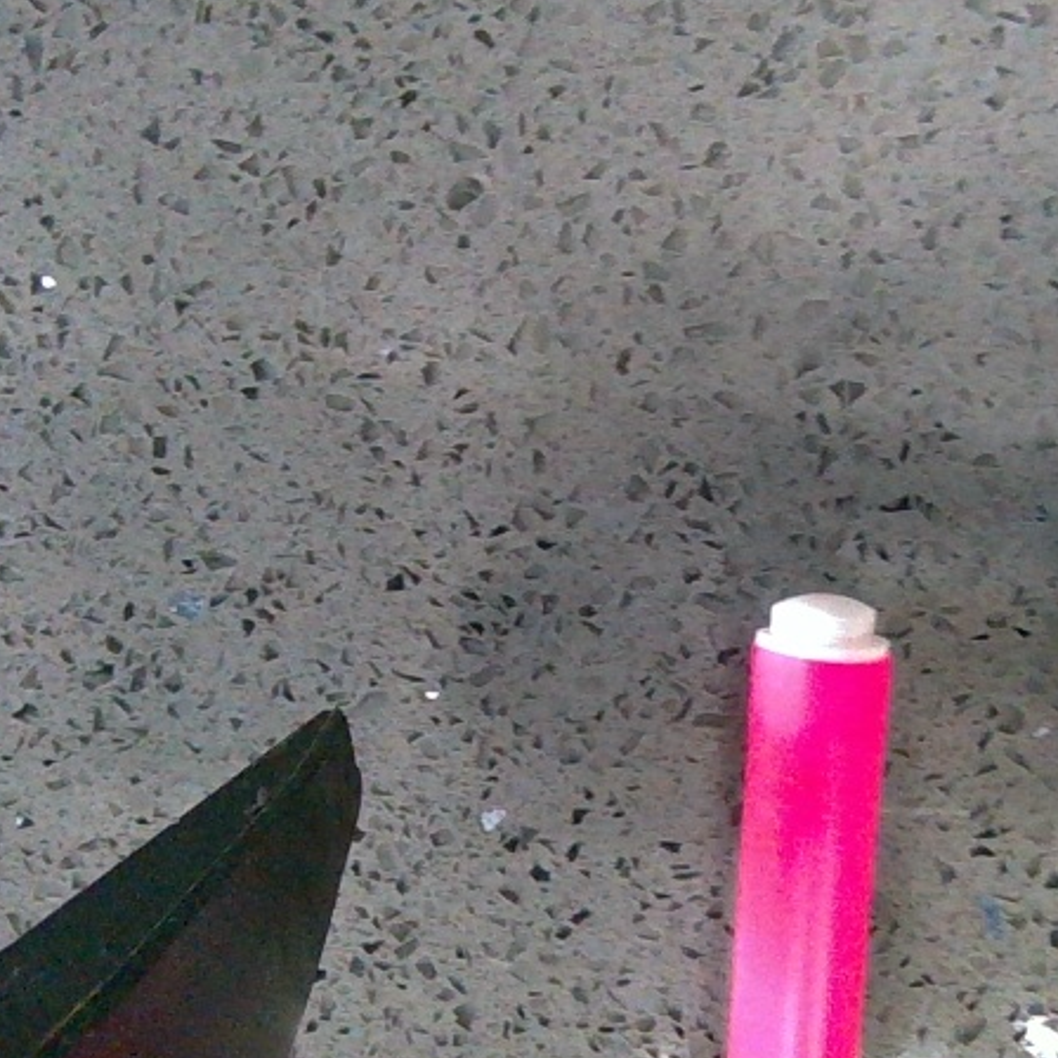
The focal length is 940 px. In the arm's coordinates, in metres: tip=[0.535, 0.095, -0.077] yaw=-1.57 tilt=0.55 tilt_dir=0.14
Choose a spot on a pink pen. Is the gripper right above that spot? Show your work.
Pink pen: at (811, 853)
Going straight down, the gripper lands at: (722, 722)
Gap right in the picture ~ 0.010 m
Gap up in the picture ~ -0.011 m
Picture right, in the arm's axes = (cos(yaw), sin(yaw)) = (cos(-1.57), sin(-1.57)) = (0.001, -1.000)
Picture up, in the arm's axes = (-sin(yaw), cos(yaw)) = (1.000, 0.001)
Move = gap right * picture right + gap up * picture up = 0.010 * (0.001, -1.000) + (-0.011) * (1.000, 0.001) = (-0.011, -0.010) m
Goal = tip + move = (0.535, 0.095) + (-0.011, -0.010) = (0.524, 0.085) m
Distance to move = sqrt((-0.011)**2 + (-0.010)**2) = 0.015 m
Lined up (within 0.02 m)? 0.015 < 0.02, so yes
